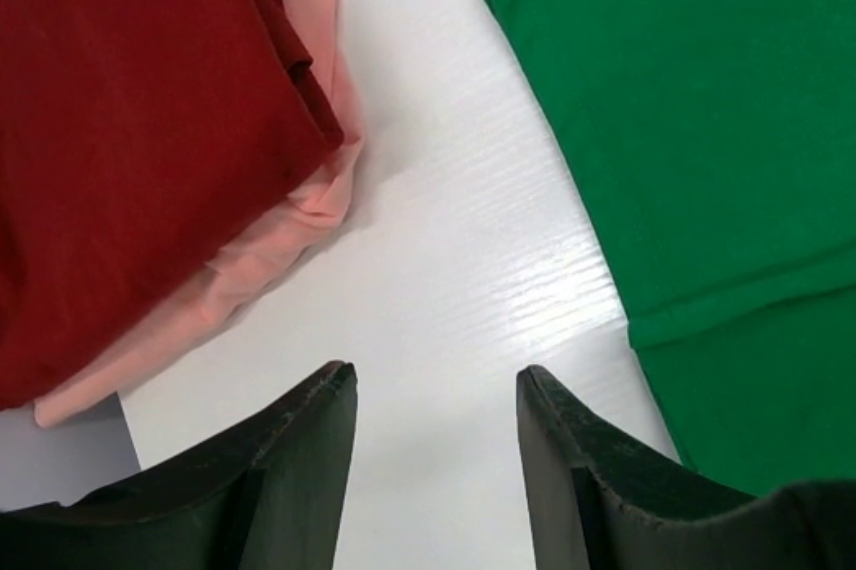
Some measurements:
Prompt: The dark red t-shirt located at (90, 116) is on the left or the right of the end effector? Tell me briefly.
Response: Hmm, left.

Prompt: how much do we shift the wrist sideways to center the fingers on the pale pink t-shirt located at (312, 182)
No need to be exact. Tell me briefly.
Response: Close to 2 in left.

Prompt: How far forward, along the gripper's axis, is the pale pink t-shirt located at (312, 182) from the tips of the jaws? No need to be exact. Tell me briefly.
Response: 5 in.

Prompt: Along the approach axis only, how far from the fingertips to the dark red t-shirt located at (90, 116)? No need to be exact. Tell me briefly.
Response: 6 in more.

